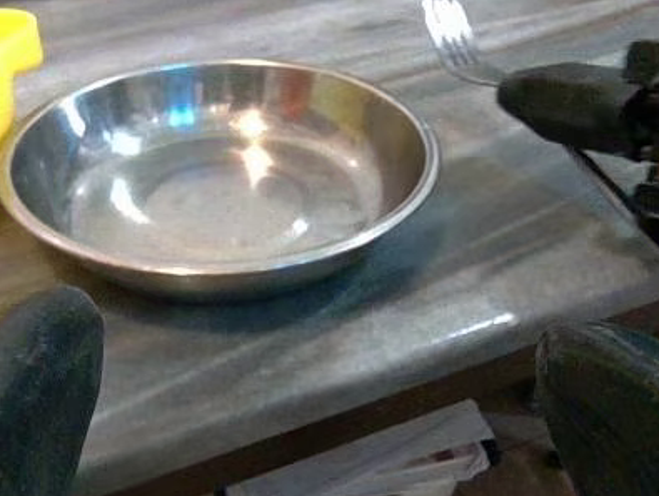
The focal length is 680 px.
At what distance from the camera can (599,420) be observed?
0.280 ft

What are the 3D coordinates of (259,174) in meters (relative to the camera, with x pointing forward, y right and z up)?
(0.287, -0.030, 0.031)

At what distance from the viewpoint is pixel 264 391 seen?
0.202 metres

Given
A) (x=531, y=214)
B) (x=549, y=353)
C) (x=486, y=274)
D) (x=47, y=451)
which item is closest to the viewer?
(x=47, y=451)

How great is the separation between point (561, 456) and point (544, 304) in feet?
0.501

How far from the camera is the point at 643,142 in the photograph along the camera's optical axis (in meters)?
0.232

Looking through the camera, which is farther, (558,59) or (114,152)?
(558,59)

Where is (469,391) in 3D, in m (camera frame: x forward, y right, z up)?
(0.243, 0.050, -0.051)

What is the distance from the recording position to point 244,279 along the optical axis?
0.660 feet

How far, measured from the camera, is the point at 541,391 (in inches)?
3.97

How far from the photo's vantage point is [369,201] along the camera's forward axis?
26.9cm

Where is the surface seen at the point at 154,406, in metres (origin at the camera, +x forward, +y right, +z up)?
(0.193, -0.052, -0.047)

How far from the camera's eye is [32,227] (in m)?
0.205

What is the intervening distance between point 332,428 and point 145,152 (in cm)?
14.6

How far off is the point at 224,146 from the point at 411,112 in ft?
0.267

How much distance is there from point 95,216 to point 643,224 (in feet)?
0.683

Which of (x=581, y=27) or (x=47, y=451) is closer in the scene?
(x=47, y=451)

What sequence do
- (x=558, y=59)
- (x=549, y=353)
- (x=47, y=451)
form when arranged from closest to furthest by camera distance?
1. (x=47, y=451)
2. (x=549, y=353)
3. (x=558, y=59)

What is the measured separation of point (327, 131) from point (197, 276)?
0.124 m

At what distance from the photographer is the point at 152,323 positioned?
219 mm

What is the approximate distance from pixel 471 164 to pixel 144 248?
0.500 feet

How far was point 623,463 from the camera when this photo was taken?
0.262 ft
